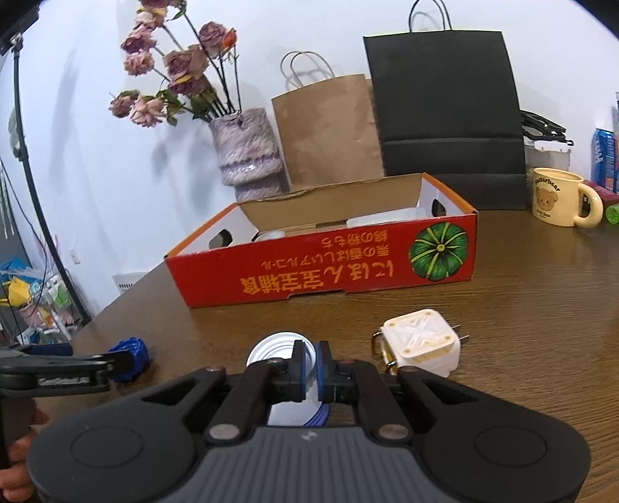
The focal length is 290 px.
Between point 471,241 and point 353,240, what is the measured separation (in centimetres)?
11.2

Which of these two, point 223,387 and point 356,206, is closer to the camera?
point 223,387

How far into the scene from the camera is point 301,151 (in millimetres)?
540

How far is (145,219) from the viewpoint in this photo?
857mm

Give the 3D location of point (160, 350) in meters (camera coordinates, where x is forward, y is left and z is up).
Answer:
(0.265, 0.156, -0.074)

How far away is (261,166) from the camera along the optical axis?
52.9 cm

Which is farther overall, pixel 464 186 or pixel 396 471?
pixel 464 186

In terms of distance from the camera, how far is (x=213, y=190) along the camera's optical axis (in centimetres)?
72.0

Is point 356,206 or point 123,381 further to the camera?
point 356,206

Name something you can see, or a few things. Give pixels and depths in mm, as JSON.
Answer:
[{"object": "lid", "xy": [280, 348], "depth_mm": 145}]

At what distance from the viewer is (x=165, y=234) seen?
2.823 ft

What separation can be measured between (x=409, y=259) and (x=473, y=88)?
344 millimetres

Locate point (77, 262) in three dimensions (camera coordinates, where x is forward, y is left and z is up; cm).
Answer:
(120.6, 129.8, 9.2)

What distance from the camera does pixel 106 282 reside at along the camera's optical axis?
1164 millimetres

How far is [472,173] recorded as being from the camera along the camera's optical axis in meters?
0.402

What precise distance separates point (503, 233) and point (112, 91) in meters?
1.122

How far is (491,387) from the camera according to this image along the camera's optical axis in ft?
0.494

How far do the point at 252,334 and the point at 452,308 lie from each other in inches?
7.22
